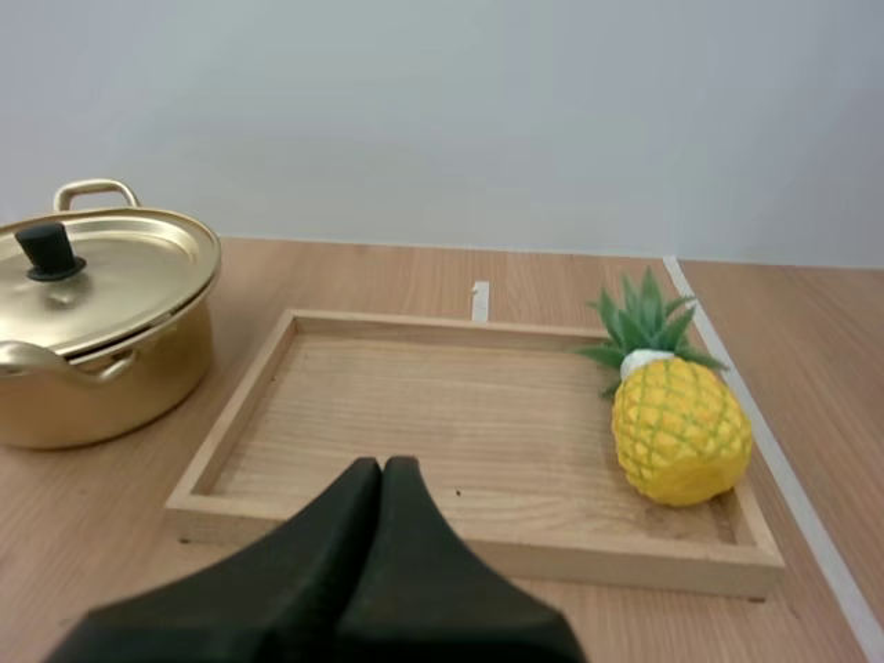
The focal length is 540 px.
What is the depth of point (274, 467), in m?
0.270
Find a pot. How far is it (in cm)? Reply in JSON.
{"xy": [105, 325], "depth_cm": 26.2}
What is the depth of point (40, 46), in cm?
41.7
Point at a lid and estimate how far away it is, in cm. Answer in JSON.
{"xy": [90, 276], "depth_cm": 28.9}
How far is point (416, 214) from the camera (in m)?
0.473
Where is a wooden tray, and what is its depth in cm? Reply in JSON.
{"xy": [502, 415], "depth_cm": 30.3}
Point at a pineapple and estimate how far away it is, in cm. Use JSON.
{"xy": [683, 431], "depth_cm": 22.2}
